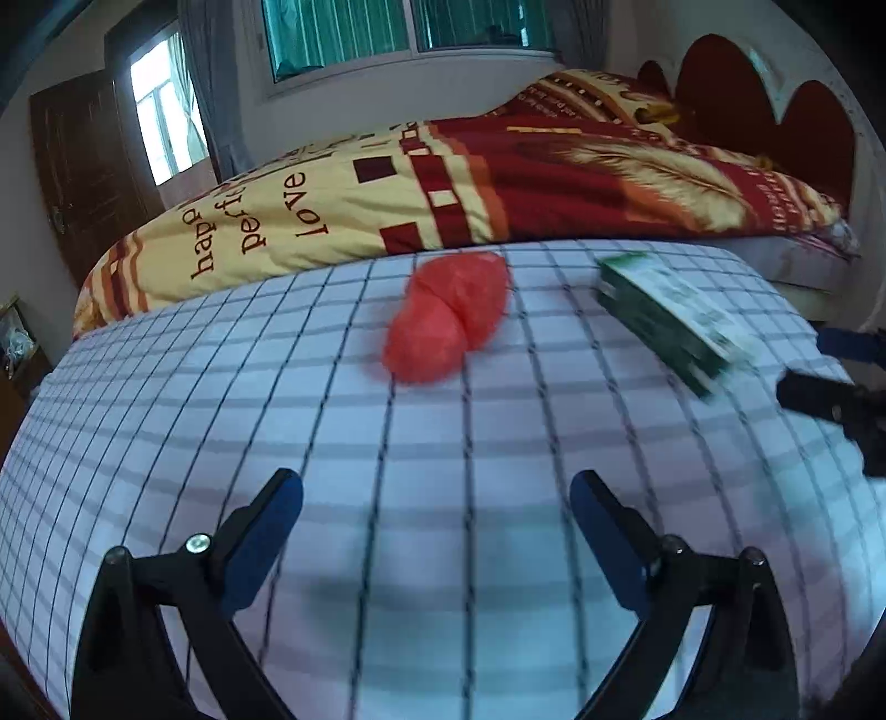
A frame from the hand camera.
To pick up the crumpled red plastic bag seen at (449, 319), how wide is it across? 58 millimeters
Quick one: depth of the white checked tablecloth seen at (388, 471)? 169 millimeters
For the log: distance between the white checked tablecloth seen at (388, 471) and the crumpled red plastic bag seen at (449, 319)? 91 millimeters
